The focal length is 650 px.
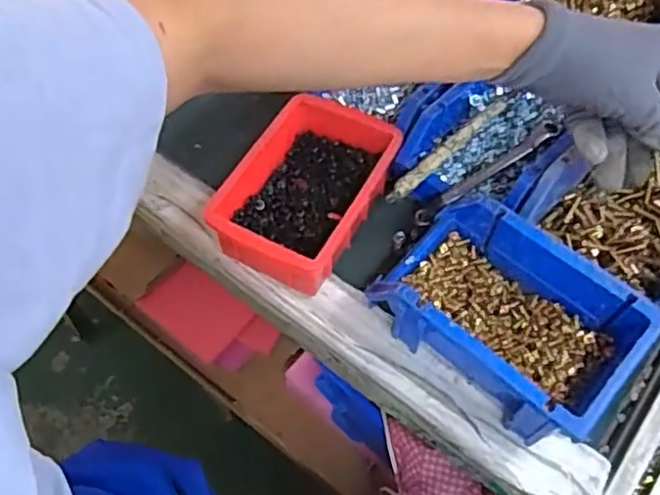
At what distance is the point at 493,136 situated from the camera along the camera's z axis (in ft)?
1.793

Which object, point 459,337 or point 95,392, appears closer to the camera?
point 459,337

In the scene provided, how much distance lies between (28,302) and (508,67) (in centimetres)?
29.6

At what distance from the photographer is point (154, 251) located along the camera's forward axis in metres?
0.924

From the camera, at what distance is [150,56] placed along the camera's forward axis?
28.1 cm

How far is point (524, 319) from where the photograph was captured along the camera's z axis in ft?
1.536

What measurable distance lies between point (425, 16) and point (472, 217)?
0.170 m

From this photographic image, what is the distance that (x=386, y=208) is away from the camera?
1.763 ft

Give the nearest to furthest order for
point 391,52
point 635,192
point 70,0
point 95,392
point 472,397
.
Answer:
point 70,0 < point 391,52 < point 472,397 < point 635,192 < point 95,392

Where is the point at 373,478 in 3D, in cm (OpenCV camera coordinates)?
(5.1, 27.9, 78.3)

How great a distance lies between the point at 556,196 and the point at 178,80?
1.005 ft

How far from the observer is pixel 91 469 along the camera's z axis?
49.8 centimetres

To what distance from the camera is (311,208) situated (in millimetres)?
509

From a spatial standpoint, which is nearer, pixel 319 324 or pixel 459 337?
pixel 459 337

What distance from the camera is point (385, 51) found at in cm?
36.3

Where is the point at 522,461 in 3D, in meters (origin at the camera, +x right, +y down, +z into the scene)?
(0.126, 0.140, 0.432)

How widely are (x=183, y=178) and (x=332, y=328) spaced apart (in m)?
0.185

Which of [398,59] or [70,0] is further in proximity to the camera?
[398,59]

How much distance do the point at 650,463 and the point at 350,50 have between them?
1.167ft

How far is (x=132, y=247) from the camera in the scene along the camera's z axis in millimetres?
923

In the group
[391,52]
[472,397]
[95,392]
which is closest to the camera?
[391,52]

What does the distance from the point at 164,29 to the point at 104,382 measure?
3.501 ft

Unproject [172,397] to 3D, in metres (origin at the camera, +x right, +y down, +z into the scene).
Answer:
(-0.302, 0.288, 1.228)
